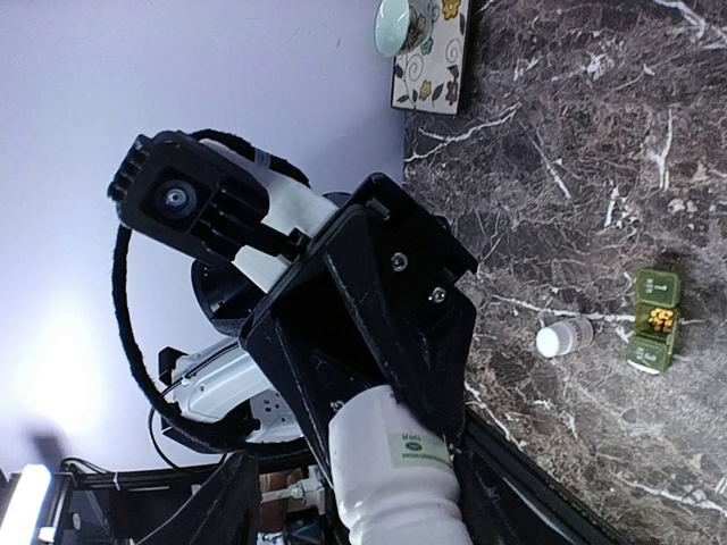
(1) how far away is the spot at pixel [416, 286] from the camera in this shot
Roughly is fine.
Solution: 14 centimeters.
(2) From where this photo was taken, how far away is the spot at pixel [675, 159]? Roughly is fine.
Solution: Maybe 24 centimeters.
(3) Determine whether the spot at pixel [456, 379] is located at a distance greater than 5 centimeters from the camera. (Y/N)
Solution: Y.
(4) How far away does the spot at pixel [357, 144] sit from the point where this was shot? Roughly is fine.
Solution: It's about 69 centimeters away.
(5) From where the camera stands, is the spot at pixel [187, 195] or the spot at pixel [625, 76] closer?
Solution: The spot at pixel [187, 195], it seems.
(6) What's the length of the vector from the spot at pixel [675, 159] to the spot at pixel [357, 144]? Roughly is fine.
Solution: Best guess: 54 centimeters.
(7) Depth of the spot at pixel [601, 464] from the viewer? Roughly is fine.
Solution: That's 32 centimeters.
